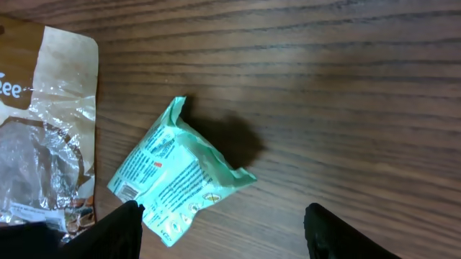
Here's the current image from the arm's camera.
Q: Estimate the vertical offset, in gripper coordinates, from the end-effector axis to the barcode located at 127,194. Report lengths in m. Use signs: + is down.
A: 0.06
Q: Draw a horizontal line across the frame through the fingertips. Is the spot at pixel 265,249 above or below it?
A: Below
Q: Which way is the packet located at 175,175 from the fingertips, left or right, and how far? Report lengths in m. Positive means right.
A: -0.04
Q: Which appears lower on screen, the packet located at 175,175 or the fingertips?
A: The fingertips
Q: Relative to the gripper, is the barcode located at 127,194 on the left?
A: Yes
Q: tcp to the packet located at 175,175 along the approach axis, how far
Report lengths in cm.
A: 6
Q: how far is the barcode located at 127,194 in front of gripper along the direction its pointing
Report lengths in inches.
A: 3
